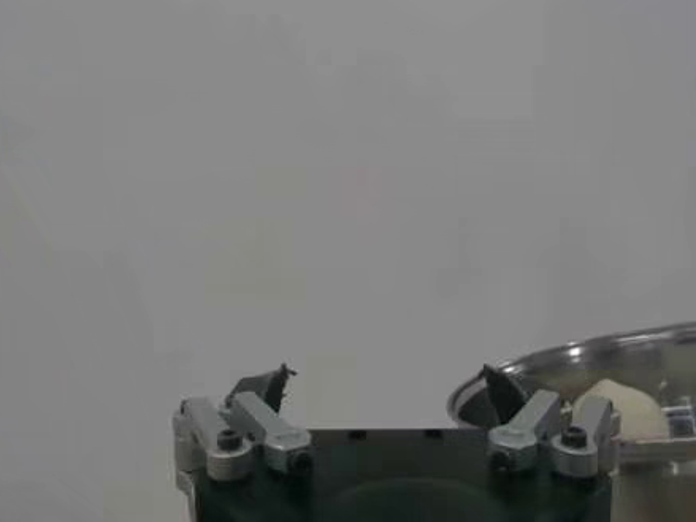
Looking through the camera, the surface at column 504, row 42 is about 67.5 centimeters away.
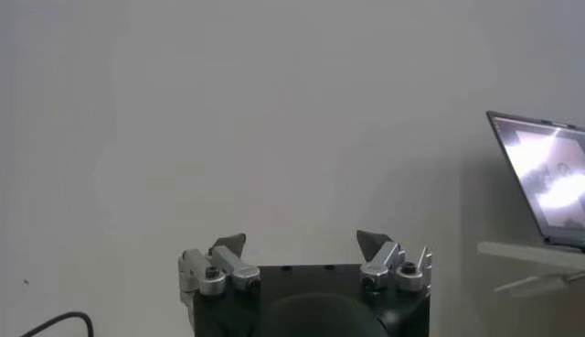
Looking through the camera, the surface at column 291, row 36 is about 56.4 centimeters away.
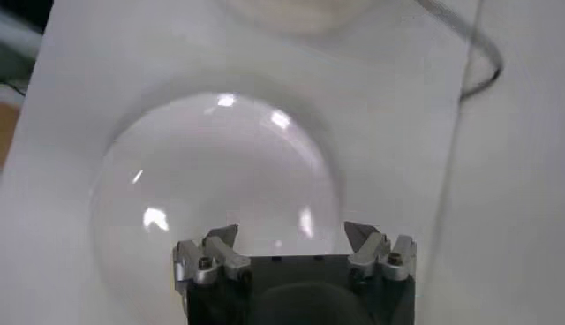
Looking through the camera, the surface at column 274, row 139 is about 39.8 centimeters away.
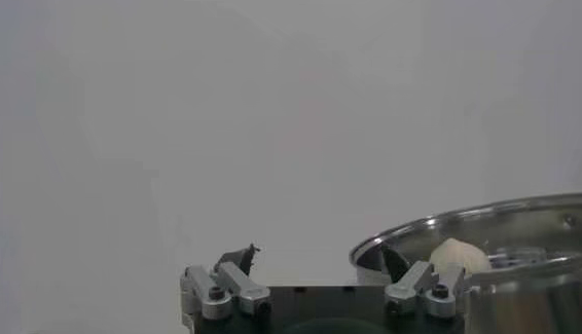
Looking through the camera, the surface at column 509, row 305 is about 23.5 centimeters away.
